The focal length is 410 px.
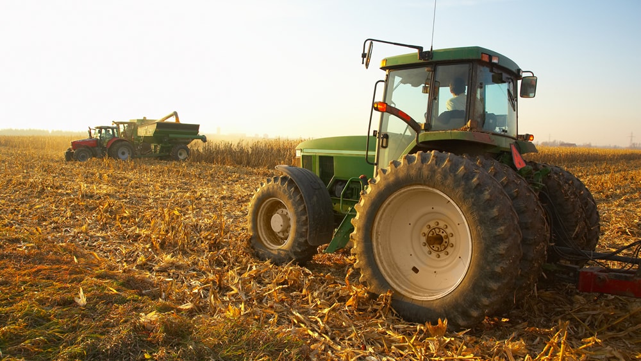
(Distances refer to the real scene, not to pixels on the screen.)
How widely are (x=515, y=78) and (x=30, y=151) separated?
2896 cm

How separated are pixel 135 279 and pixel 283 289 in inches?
55.9

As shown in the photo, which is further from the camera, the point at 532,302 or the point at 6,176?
the point at 6,176

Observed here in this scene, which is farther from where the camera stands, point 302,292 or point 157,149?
point 157,149

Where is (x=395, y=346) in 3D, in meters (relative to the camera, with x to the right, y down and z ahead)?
(0.55, 1.20, 2.95)

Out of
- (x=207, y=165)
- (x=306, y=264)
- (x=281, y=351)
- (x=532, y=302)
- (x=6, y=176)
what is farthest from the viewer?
(x=207, y=165)

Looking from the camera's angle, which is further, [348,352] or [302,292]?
[302,292]

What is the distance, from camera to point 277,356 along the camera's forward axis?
8.67 feet

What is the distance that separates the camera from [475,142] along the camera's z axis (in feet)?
12.1

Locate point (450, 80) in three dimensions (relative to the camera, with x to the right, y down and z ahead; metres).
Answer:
(1.25, -0.95, 3.89)

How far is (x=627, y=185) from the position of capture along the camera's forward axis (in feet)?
40.9

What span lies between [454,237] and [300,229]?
192cm

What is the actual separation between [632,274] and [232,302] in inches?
124

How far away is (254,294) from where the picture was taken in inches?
148

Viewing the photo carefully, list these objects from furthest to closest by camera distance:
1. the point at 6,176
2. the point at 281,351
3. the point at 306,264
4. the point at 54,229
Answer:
the point at 6,176
the point at 54,229
the point at 306,264
the point at 281,351

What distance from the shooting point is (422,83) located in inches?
160

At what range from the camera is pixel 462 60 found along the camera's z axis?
149 inches

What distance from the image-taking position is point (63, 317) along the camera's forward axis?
2871mm

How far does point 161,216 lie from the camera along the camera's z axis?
21.1 ft

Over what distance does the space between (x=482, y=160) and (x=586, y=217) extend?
6.55ft

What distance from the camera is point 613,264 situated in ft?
15.7

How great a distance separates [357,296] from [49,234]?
4709 mm

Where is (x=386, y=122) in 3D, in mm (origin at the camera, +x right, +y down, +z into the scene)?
(710, -621, 4359)
